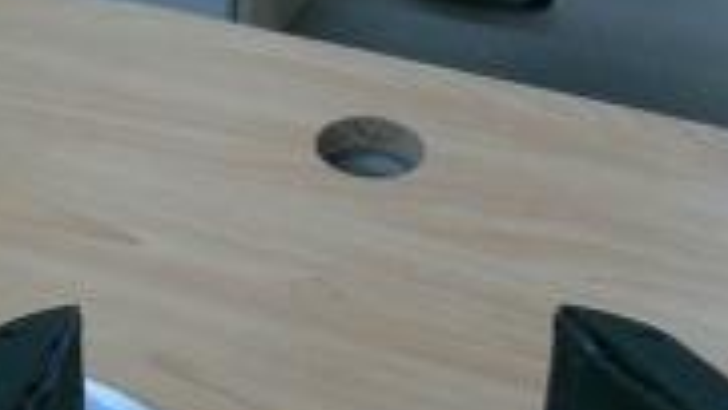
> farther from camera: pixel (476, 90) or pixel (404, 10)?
pixel (404, 10)
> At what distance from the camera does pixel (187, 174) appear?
approx. 0.375 metres
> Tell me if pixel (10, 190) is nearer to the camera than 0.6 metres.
yes
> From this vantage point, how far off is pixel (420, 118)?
approx. 0.428 metres
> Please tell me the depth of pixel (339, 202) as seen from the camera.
approx. 0.369 metres
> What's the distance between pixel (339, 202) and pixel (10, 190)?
approx. 0.139 metres
